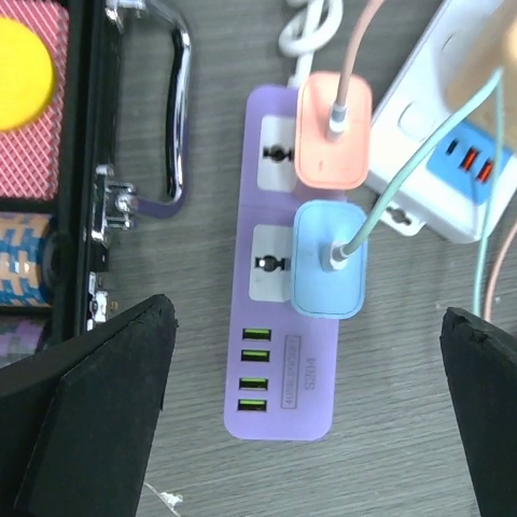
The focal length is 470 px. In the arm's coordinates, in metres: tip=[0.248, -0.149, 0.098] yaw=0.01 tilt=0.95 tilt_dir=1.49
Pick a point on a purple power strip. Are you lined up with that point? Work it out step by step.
Purple power strip: pixel (282, 354)
Where the gripper would land if it went straight down: (303, 314)
Gap right in the image ≈ -0.004 m
Gap up in the image ≈ -0.019 m
Image right, in the arm's axes = (cos(yaw), sin(yaw)) = (cos(0.01), sin(0.01)) = (1.000, 0.010)
Image up, in the arm's axes = (-sin(yaw), cos(yaw)) = (-0.010, 1.000)
Move = gap right × image right + gap up × image up = -0.004 × (1.000, 0.010) + (-0.019) × (-0.010, 1.000) = (-0.004, -0.019) m
Target = tip + move = (0.248, -0.149) + (-0.004, -0.019) = (0.244, -0.168) m
Distance to move = √((-0.004)² + (-0.019)²) = 0.019 m
Lined up (within 0.02 m)? 0.019 < 0.02, so yes
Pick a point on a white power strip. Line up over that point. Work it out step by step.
White power strip: pixel (411, 110)
Where the gripper would land if it went straight down: (303, 314)
Gap right in the image ≈ 0.055 m
Gap up in the image ≈ 0.093 m
Image right, in the arm's axes = (cos(yaw), sin(yaw)) = (cos(0.01), sin(0.01)) = (1.000, 0.010)
Image up, in the arm's axes = (-sin(yaw), cos(yaw)) = (-0.010, 1.000)
Move = gap right × image right + gap up × image up = 0.055 × (1.000, 0.010) + 0.093 × (-0.010, 1.000) = (0.054, 0.094) m
Target = tip + move = (0.248, -0.149) + (0.054, 0.094) = (0.302, -0.055) m
Distance to move = √(0.054² + 0.094²) = 0.108 m
Lined up already (within 0.02 m)? 0.108 ≥ 0.02, so no
